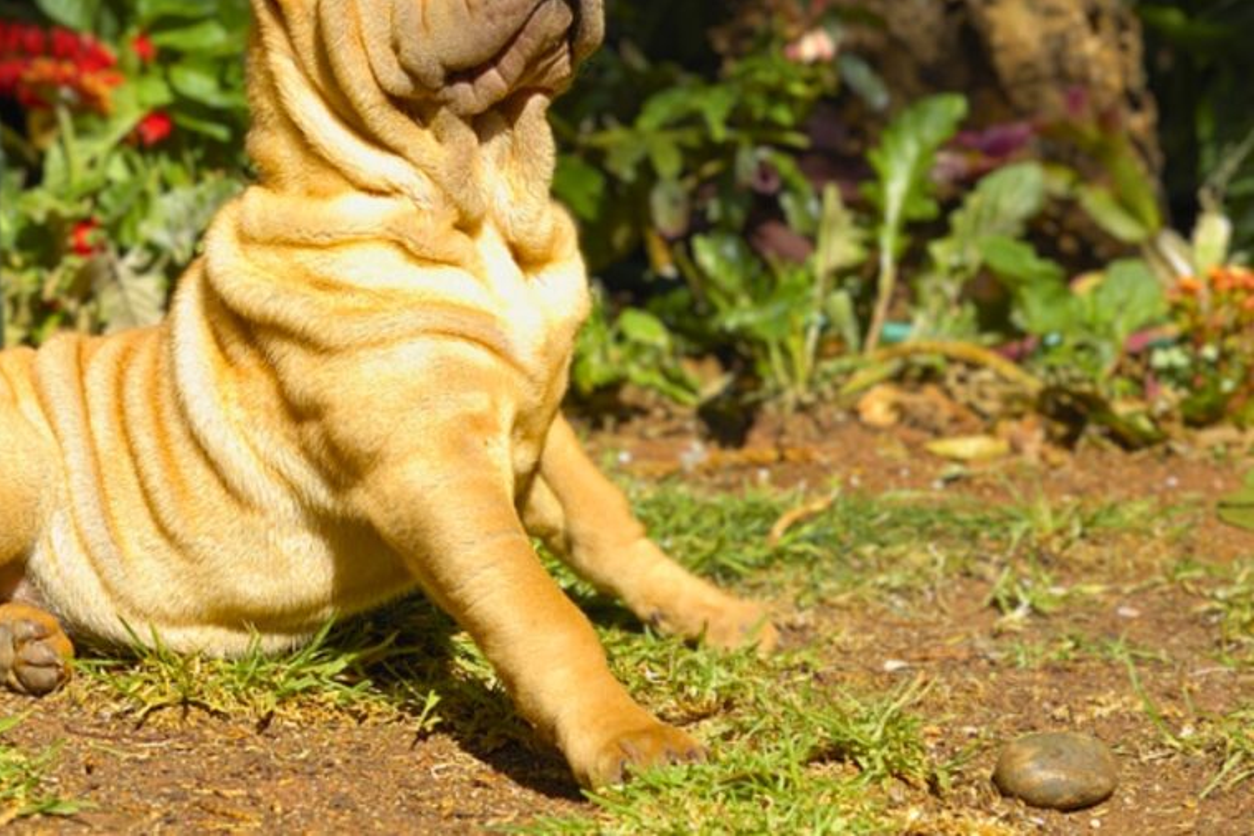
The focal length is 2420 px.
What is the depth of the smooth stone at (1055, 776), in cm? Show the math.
Edges: (995, 762), (1118, 777)
True size ≈ 20.3 cm
Apparent size = √((1118 - 995)² + (777 - 762)²) = 124 px
Depth = focal length · true size / apparent size = 2420 · 20.3 / 124 = 396.2 cm
